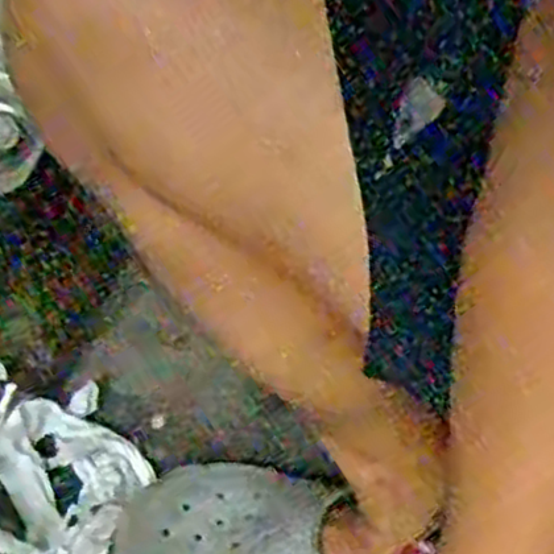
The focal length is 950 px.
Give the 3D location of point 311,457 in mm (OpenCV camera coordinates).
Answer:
(25, 133, 695)

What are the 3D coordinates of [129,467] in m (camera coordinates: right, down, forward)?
(-0.113, 0.146, 0.713)

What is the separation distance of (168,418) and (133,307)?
9.8 centimetres

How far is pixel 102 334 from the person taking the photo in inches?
29.13

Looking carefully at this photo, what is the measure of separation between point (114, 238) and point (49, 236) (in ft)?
0.15

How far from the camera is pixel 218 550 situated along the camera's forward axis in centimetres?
64.3

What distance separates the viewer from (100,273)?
0.69 meters

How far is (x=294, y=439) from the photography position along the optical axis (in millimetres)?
698

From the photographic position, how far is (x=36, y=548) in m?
0.66

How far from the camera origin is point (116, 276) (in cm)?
69.8

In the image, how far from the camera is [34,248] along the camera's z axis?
0.65 m

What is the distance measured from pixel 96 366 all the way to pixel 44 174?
20.3 cm

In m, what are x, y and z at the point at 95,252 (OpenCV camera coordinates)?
(-0.129, -0.016, 0.675)

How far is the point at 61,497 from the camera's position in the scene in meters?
0.69

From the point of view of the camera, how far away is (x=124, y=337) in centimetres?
75.1
